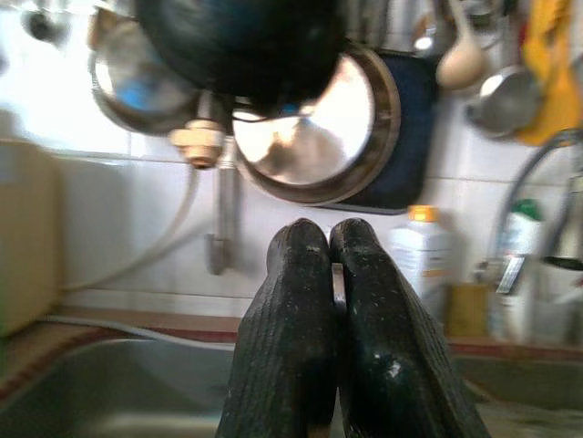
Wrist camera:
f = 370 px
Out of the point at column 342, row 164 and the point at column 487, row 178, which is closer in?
The point at column 342, row 164
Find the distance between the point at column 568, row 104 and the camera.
About 58.6 cm
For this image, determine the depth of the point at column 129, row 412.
About 56.9 cm
